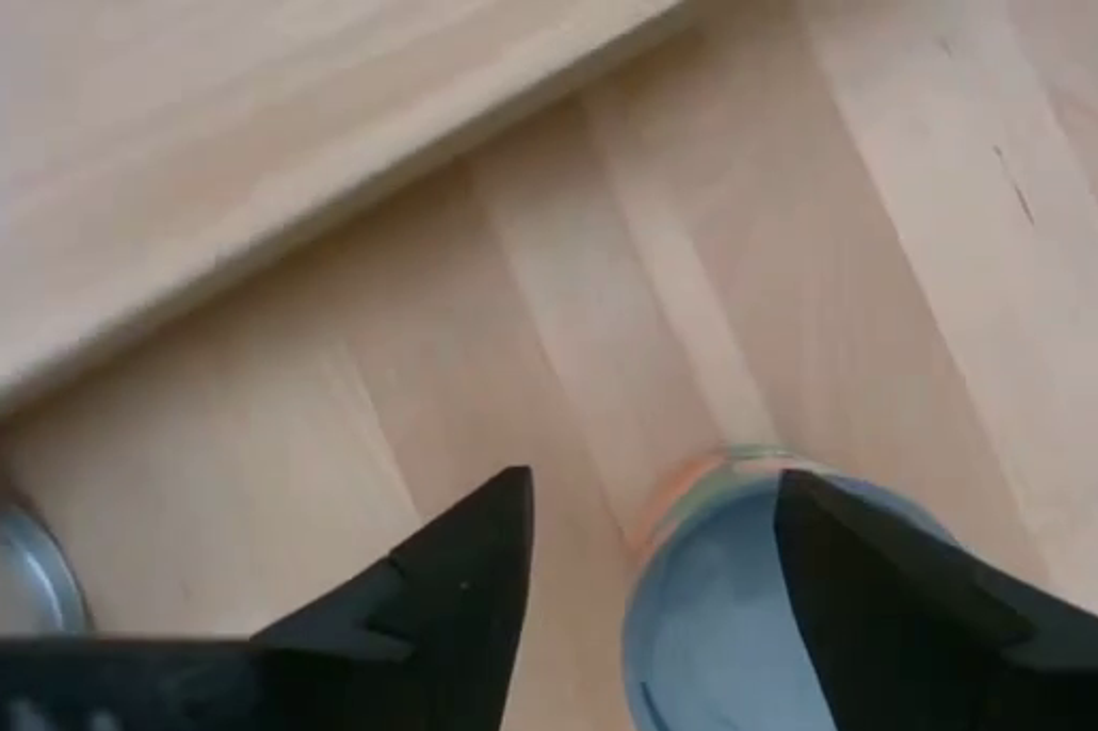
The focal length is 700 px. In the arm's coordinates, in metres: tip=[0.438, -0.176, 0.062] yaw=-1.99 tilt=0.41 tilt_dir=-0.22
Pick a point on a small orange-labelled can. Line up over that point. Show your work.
Small orange-labelled can: at (762, 619)
Where the gripper would land: (659, 471)
Error right in the image ≈ 0.025 m
Error up in the image ≈ -0.036 m
Image right, in the arm's axes = (cos(yaw), sin(yaw)) = (cos(-1.99), sin(-1.99)) = (-0.407, -0.913)
Image up, in the arm's axes = (-sin(yaw), cos(yaw)) = (0.913, -0.407)
Move = error right × image right + error up × image up = 0.025 × (-0.407, -0.913) + (-0.036) × (0.913, -0.407) = (-0.043, -0.008) m
Target = tip + move = (0.438, -0.176) + (-0.043, -0.008) = (0.395, -0.184) m
Distance to move = √((-0.043)² + (-0.008)²) = 0.044 m
Lined up before moving (within 0.02 m)? 0.044 ≥ 0.02, so no
